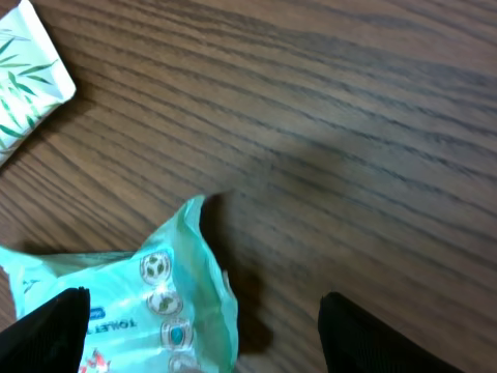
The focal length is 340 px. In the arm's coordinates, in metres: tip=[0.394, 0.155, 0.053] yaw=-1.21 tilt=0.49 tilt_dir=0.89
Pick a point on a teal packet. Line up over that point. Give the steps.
Teal packet: pixel (162, 326)
Spot straight below the gripper: (228, 275)
Offset right in the picture ≈ -0.025 m
Offset up in the picture ≈ -0.021 m
Picture right, in the arm's axes = (cos(yaw), sin(yaw)) = (cos(-1.21), sin(-1.21)) = (0.353, -0.936)
Picture up, in the arm's axes = (-sin(yaw), cos(yaw)) = (0.936, 0.353)
Move = offset right * picture right + offset up * picture up = -0.025 * (0.353, -0.936) + (-0.021) * (0.936, 0.353) = (-0.028, 0.016) m
Target = tip + move = (0.394, 0.155) + (-0.028, 0.016) = (0.366, 0.171) m
Length of the move = sqrt((-0.028)^2 + 0.016^2) = 0.032 m
Lined up to begin with (within 0.02 m)? 0.032 >= 0.02, so no
